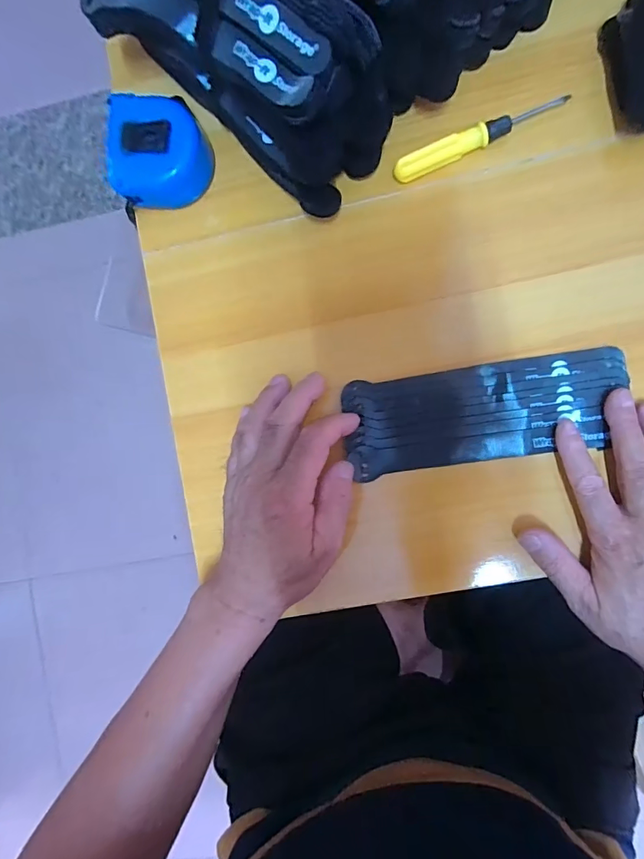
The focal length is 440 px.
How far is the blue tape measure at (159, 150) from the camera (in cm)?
32.1
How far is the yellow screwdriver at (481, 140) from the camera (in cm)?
31.5
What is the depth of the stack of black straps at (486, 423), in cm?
31.9
